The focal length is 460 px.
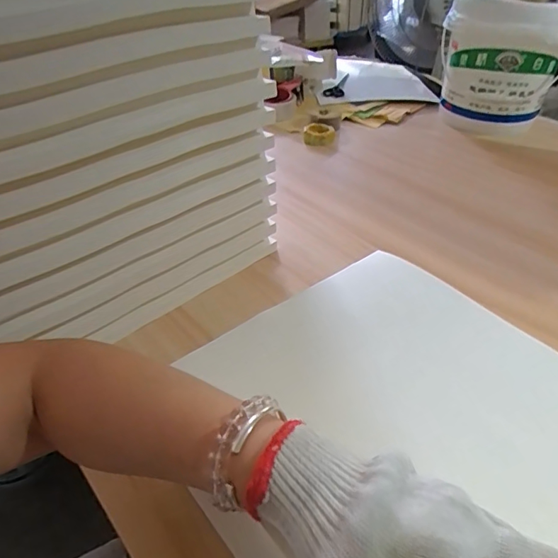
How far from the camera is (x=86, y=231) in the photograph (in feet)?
1.504

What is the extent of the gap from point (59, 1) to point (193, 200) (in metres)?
0.231

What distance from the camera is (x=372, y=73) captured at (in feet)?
4.364

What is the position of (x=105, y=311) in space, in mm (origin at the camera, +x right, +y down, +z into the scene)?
(-195, 37, 520)

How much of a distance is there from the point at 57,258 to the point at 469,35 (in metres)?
0.870

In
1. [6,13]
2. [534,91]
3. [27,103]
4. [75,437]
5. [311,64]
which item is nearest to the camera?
[75,437]

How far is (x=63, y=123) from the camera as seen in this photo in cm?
39.9

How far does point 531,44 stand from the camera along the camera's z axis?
0.869 meters

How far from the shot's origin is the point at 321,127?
95.4 cm

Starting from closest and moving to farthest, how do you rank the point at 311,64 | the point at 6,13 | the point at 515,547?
the point at 515,547 < the point at 6,13 < the point at 311,64

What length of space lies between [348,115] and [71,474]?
113.4 cm

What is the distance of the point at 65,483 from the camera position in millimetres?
1210

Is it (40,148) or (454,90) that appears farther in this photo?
(454,90)

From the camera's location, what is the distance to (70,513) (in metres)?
1.177

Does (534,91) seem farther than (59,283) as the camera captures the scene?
Yes

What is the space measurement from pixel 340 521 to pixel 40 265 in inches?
14.48

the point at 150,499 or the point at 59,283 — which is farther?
the point at 59,283

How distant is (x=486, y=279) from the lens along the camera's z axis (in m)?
0.658

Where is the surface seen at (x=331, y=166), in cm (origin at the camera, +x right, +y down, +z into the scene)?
(10.3, -22.3, 90.9)

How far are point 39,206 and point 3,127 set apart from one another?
0.235 ft

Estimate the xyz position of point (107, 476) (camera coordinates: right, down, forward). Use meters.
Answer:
(-0.143, 0.165, 0.385)

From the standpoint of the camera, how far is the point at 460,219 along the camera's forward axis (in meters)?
0.778

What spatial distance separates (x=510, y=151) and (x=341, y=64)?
1.839 ft
